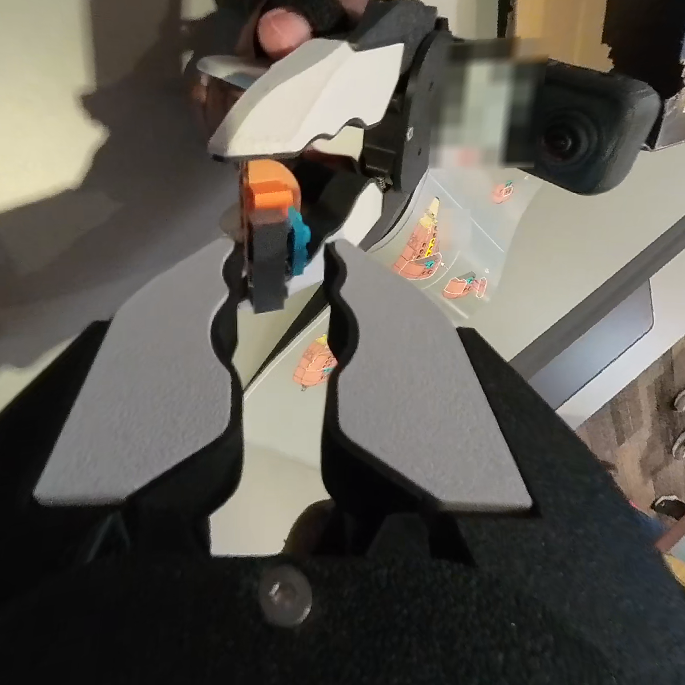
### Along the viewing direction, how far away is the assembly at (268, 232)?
121 mm

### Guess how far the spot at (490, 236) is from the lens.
397 mm

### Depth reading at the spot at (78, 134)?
229 mm

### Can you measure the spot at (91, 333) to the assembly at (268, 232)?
54 mm

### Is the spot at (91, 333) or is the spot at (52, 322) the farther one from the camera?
the spot at (52, 322)

